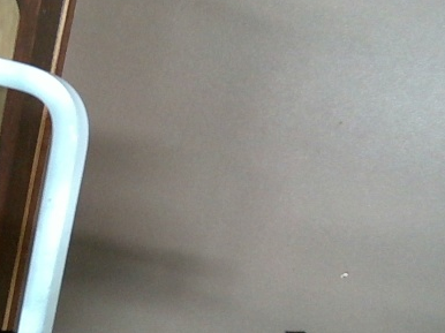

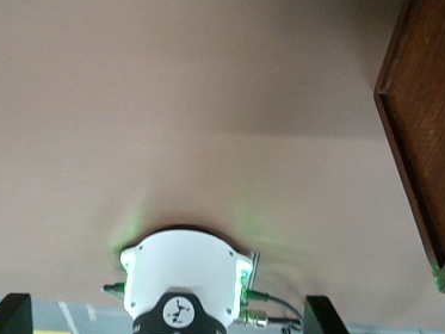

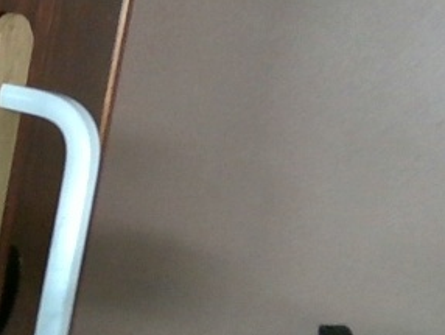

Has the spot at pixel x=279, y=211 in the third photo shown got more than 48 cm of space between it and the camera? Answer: No
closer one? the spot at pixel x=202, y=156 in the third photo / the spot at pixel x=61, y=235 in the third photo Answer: The spot at pixel x=61, y=235 in the third photo
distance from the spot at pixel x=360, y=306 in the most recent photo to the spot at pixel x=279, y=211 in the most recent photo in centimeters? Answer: Approximately 6.5 cm
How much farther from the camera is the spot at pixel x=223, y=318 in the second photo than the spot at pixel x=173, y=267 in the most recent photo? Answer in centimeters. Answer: 26.1 cm
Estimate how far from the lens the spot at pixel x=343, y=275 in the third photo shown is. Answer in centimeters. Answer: Approximately 32.9 cm
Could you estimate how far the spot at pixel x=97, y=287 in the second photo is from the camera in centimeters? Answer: Approximately 76.1 cm
